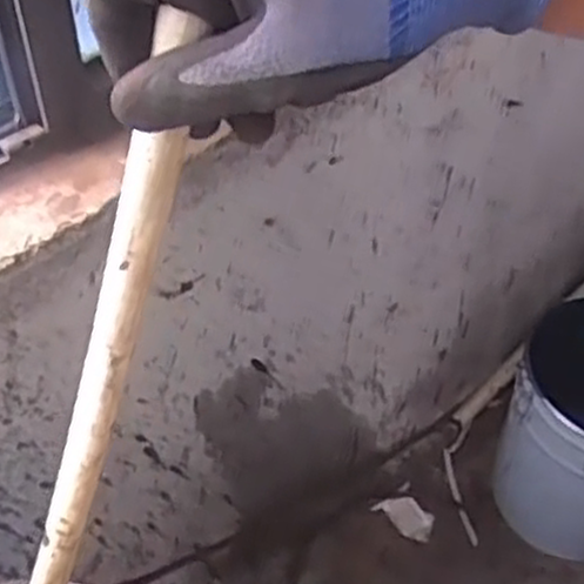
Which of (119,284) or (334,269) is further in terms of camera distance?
(334,269)

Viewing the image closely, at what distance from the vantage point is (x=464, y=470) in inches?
64.17

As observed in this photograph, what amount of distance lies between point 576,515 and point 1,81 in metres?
1.101

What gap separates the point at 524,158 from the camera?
1339 millimetres

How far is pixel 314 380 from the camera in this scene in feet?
4.095

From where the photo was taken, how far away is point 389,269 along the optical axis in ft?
4.046

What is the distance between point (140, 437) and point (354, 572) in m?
0.638

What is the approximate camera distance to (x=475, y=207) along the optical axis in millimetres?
1303

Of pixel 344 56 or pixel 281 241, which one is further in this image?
pixel 281 241

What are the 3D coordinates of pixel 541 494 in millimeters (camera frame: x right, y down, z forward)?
(399, 324, 1472)

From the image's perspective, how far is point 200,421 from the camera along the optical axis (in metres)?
1.082

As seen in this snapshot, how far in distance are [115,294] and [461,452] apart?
4.414ft

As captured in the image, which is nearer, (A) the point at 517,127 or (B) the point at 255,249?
(B) the point at 255,249

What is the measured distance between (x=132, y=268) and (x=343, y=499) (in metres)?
1.248

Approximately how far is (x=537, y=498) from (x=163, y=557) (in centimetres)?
64.1

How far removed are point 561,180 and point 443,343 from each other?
0.335 metres

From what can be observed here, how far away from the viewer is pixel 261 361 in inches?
43.52

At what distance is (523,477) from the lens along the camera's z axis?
1505mm

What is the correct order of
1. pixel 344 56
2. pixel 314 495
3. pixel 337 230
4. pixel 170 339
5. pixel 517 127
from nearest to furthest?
pixel 344 56
pixel 170 339
pixel 337 230
pixel 517 127
pixel 314 495

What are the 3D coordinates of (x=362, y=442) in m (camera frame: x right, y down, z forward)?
(0.117, 0.249, 1.518)

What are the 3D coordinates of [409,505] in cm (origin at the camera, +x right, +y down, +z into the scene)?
(20.3, 36.9, 158.3)

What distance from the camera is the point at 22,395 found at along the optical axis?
2.669 feet

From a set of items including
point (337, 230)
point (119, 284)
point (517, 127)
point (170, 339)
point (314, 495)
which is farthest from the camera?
point (314, 495)
